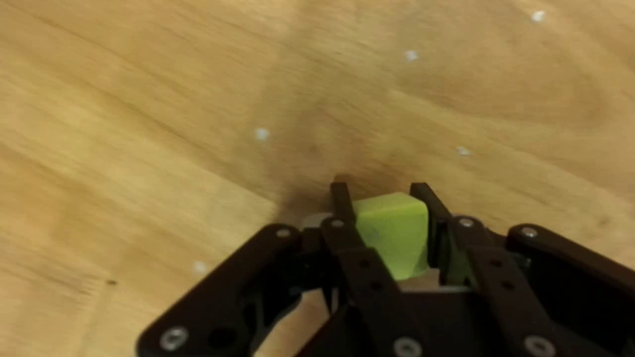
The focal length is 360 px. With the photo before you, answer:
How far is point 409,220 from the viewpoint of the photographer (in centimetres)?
14.2

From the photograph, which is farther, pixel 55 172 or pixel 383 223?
pixel 55 172

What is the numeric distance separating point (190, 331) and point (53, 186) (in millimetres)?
164

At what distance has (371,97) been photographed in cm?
17.9

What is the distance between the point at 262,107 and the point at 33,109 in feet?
0.399

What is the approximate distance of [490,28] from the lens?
0.569ft

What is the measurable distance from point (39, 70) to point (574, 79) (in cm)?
26.7

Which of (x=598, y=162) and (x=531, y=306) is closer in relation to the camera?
(x=531, y=306)

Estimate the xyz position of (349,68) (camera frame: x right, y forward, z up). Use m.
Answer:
(0.015, 0.179, 0.055)

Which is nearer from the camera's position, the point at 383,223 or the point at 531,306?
the point at 531,306

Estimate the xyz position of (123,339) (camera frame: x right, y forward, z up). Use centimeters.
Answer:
(-10.8, 20.0, -8.8)

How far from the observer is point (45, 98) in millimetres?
190

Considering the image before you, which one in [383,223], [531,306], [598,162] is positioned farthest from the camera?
[598,162]

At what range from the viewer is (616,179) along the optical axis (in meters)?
0.175

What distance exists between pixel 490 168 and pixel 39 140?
0.232m

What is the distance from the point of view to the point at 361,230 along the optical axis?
5.54 inches

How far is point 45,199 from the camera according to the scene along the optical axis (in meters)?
0.195

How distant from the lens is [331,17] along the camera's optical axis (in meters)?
0.178

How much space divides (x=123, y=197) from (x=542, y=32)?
224 mm

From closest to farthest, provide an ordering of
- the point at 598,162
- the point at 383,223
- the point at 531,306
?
the point at 531,306
the point at 383,223
the point at 598,162

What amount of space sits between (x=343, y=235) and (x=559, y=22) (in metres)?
0.149

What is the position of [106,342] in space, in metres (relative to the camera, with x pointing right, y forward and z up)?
(-0.118, 0.201, -0.090)

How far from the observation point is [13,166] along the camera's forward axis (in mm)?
195
